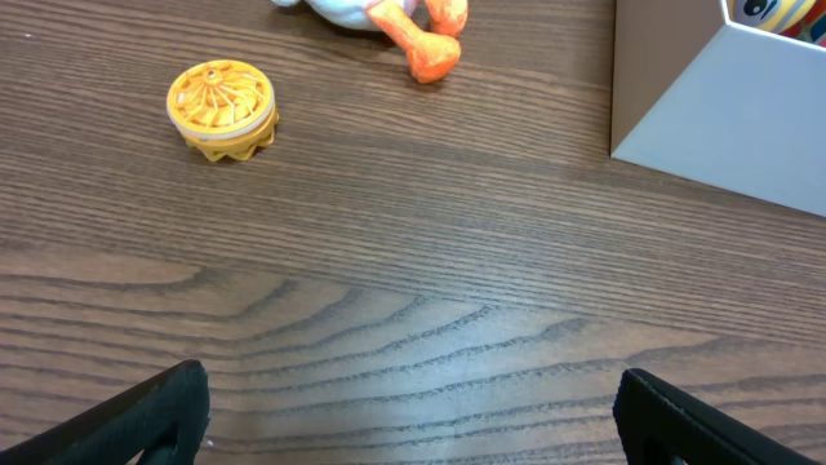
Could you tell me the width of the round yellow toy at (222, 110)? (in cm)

about 5.0 cm

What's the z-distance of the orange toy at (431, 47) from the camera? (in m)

about 0.237 m

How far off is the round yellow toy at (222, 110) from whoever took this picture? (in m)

about 0.202 m

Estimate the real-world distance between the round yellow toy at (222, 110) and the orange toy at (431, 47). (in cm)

about 11.8 cm

